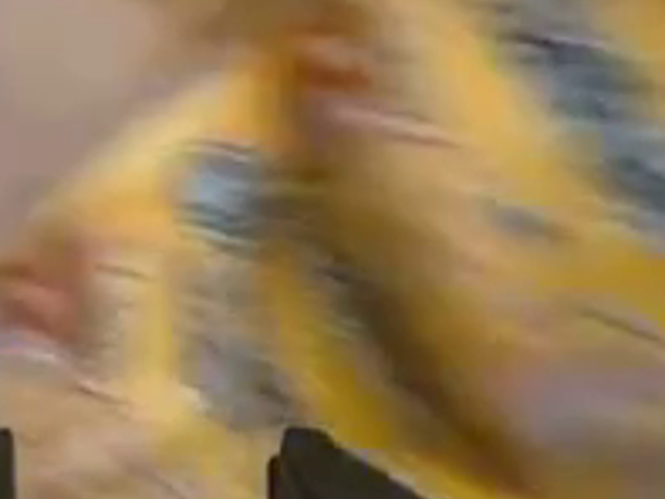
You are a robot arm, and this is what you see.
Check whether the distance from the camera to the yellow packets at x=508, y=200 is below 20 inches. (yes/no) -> Yes.
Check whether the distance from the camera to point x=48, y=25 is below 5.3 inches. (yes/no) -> No.
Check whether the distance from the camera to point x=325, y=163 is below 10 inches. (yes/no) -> Yes.
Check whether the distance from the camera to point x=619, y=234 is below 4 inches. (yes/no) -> No.
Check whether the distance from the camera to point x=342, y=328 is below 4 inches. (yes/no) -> No.
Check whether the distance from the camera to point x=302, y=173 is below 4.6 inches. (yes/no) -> No.
